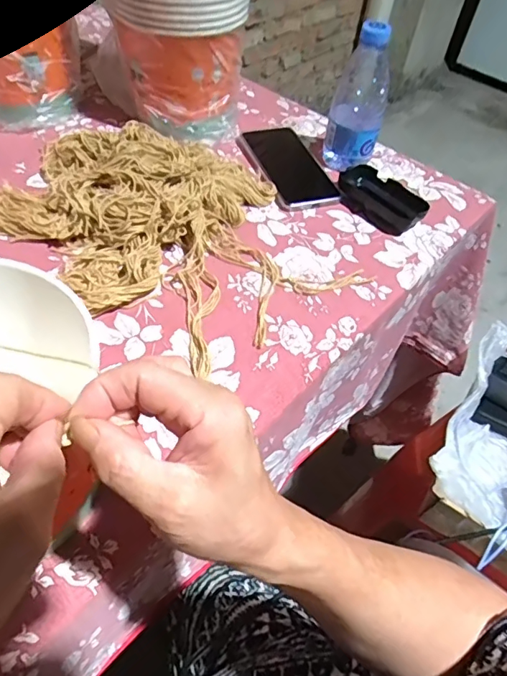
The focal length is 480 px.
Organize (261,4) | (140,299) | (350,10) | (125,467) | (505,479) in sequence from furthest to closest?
(350,10) → (261,4) → (505,479) → (140,299) → (125,467)

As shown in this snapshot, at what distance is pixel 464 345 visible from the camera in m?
0.756

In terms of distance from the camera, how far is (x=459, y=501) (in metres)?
0.574

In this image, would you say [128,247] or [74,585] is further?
[128,247]

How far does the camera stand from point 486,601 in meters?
0.310

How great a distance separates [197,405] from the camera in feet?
0.703

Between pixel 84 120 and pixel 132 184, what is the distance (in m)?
0.239

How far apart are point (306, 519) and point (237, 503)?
0.062 m

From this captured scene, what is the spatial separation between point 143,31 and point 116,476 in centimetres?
53.0

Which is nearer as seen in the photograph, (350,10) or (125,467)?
(125,467)

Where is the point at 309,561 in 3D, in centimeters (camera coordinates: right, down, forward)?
(2.8, 11.4, 24.4)

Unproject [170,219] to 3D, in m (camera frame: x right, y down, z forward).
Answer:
(-0.083, -0.118, 0.480)

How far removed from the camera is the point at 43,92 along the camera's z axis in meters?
0.614

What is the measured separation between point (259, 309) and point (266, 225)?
13.2 centimetres

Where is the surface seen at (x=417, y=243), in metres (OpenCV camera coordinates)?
(0.189, -0.109, 0.552)

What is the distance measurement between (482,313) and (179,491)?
1.618 m

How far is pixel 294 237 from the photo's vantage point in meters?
0.539

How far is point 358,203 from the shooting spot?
1.890ft

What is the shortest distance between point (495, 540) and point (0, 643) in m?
0.507

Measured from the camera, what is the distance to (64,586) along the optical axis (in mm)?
304

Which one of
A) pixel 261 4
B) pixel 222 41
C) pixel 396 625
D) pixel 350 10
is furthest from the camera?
pixel 350 10

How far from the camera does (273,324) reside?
45.4 cm

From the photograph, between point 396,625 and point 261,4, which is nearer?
point 396,625
